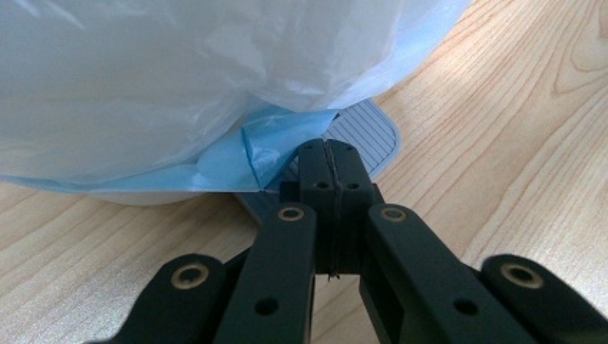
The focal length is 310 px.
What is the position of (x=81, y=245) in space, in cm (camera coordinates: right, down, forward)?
(-7.9, 2.6, 10.9)

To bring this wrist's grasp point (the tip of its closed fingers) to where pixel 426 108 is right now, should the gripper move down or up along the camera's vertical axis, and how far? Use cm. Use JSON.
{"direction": "up", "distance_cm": 2.7}

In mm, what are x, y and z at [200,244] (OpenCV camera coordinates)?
(-38, 26, 113)

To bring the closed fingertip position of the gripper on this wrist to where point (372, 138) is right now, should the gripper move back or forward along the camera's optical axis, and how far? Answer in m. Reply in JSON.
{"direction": "forward", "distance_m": 0.027}

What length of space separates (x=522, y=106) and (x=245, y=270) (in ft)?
0.549

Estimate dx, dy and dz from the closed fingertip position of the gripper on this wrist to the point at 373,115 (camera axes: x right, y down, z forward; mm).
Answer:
(27, -21, 33)

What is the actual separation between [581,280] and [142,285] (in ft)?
0.530

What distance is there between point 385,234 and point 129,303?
3.45 inches

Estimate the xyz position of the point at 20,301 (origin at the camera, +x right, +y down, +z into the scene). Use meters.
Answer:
(-0.091, 0.042, 0.100)

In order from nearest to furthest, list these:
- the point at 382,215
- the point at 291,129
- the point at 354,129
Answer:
1. the point at 382,215
2. the point at 291,129
3. the point at 354,129

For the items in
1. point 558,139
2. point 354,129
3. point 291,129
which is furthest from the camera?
point 558,139

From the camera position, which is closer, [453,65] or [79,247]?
[79,247]

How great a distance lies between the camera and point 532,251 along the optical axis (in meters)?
0.122

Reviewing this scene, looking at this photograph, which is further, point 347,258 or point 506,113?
point 506,113

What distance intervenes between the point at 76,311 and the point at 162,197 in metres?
0.044

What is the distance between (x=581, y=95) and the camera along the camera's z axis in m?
0.166

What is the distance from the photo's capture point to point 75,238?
4.34 inches

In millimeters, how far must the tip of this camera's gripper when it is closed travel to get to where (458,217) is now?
66

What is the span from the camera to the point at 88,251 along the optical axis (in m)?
0.108

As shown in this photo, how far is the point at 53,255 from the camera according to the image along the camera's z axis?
0.107m

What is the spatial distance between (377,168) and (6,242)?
0.138 m

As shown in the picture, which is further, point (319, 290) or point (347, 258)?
point (319, 290)

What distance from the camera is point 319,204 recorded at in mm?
82

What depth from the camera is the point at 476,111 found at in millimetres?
155

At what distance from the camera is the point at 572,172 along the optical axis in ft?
0.465

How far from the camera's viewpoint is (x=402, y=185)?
13.1cm

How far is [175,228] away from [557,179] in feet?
0.539
